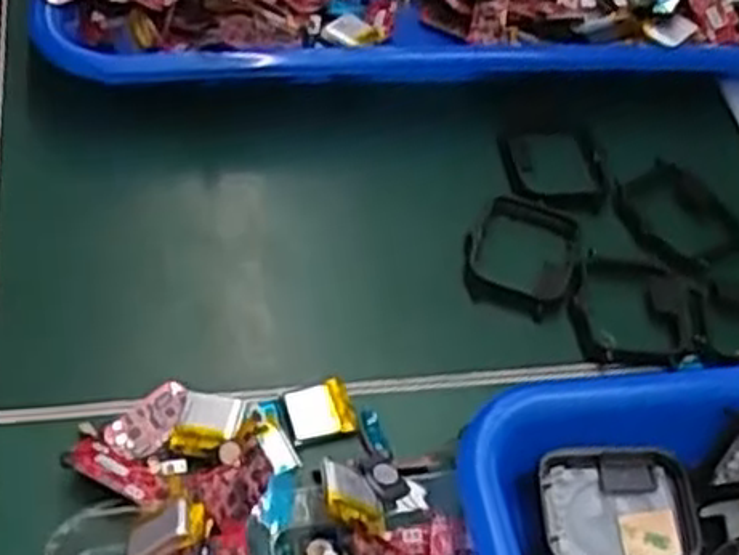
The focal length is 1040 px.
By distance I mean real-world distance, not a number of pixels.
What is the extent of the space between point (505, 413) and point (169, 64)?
17.7 centimetres

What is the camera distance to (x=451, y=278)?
0.362 metres

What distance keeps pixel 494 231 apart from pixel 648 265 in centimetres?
5.6

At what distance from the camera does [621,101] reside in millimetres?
408

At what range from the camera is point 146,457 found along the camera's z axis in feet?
1.003

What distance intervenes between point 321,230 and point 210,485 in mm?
119

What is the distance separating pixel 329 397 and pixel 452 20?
0.179 metres

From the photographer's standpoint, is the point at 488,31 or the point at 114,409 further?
the point at 488,31

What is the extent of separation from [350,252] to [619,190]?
0.352ft

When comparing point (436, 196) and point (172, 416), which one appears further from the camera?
point (436, 196)

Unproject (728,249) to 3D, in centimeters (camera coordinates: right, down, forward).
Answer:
(13.0, -1.0, 37.8)

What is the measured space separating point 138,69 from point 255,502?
0.548 feet

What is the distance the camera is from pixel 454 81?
407 mm

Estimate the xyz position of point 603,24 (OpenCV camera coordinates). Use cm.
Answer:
(9.1, -9.8, 40.6)

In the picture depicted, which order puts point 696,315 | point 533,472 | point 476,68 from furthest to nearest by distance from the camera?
point 476,68, point 696,315, point 533,472

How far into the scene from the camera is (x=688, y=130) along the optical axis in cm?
41.0

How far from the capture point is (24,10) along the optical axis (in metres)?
0.387

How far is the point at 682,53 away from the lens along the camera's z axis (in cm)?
41.5

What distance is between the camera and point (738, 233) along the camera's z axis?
0.380 m

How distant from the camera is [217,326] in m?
0.330

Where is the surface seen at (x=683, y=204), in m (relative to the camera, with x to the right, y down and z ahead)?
(0.118, -0.027, 0.392)

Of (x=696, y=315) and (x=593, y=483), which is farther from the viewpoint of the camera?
(x=696, y=315)

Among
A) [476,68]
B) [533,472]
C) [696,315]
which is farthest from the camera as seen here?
[476,68]
